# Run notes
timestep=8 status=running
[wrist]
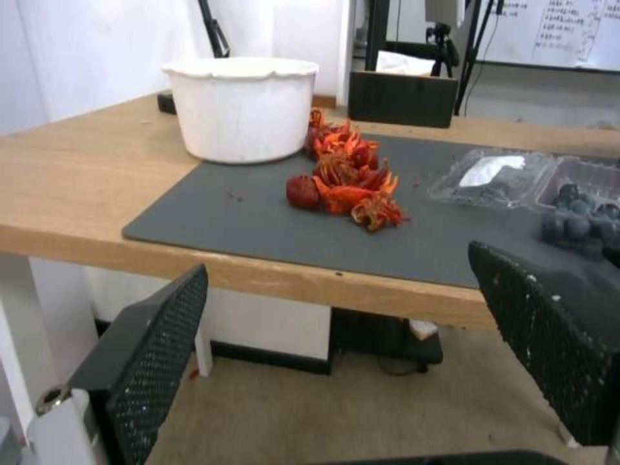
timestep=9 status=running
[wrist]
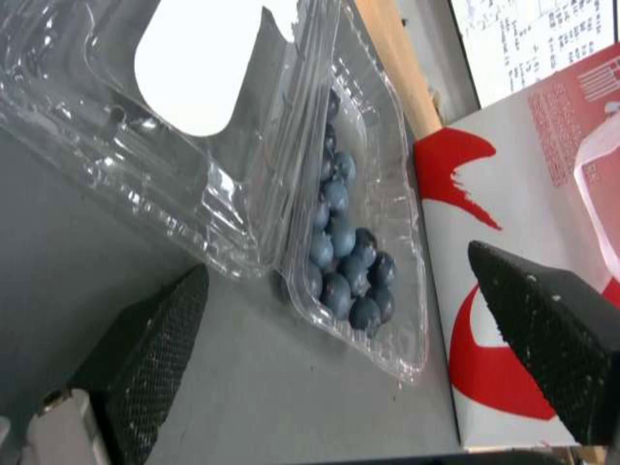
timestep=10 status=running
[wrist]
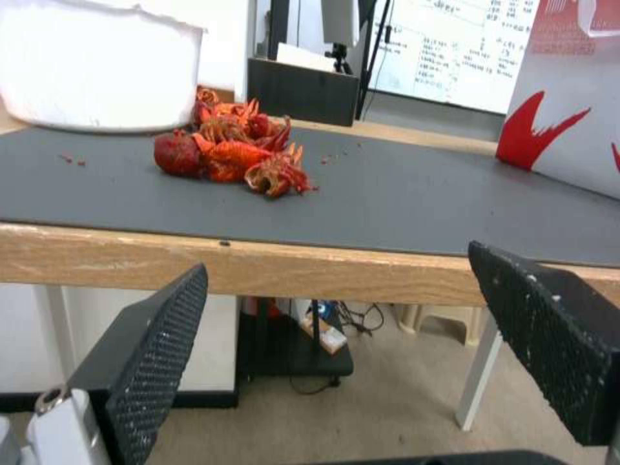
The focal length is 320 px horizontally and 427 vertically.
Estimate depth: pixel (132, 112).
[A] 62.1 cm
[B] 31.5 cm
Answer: [B]
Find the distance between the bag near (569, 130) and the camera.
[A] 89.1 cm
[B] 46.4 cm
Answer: [B]
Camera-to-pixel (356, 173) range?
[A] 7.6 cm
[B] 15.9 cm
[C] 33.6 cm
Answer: [C]
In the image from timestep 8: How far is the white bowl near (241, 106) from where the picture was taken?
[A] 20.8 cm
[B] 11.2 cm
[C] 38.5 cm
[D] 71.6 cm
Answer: [C]
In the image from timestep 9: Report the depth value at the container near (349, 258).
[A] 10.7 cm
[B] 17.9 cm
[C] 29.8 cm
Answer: [B]
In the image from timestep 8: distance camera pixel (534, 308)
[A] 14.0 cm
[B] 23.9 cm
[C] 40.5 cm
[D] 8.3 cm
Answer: [D]
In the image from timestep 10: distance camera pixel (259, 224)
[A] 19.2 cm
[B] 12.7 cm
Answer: [A]
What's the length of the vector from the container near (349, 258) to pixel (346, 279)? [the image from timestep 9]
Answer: 1.2 cm
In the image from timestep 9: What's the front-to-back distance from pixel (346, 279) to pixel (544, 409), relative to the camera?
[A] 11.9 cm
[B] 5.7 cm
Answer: [A]
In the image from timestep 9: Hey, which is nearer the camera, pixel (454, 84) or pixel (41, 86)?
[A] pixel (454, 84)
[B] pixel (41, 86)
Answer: [B]
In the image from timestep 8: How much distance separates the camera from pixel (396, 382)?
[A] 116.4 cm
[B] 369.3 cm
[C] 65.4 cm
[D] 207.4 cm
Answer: [A]
